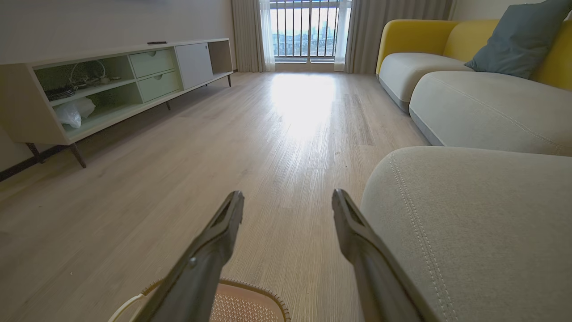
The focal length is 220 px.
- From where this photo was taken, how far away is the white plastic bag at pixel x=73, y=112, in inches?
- I'd say 41 in.
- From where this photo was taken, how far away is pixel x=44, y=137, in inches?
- I'd say 38 in.
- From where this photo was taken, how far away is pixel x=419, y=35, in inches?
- I'd say 90 in.
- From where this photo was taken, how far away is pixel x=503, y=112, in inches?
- I'd say 28 in.
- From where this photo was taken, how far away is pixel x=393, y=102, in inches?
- I'd say 76 in.
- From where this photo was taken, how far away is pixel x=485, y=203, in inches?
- I'd say 12 in.
